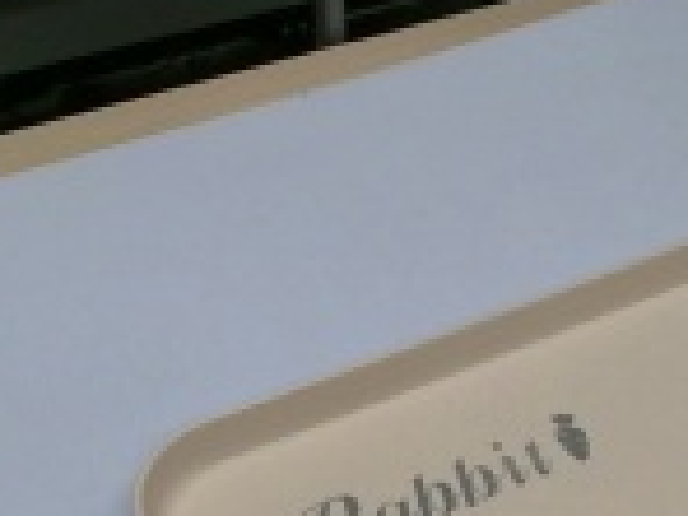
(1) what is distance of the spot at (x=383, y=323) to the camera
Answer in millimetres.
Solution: Estimated at 354 millimetres.
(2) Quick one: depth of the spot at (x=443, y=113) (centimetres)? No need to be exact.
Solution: It's 51 centimetres away.
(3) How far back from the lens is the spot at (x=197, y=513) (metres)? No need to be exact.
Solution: 0.27 metres, roughly.
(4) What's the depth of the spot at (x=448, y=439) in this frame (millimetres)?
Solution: About 299 millimetres from the camera.
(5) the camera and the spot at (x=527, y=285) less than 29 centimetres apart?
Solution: No
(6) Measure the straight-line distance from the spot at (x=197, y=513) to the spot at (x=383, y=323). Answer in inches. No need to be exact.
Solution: roughly 4 inches
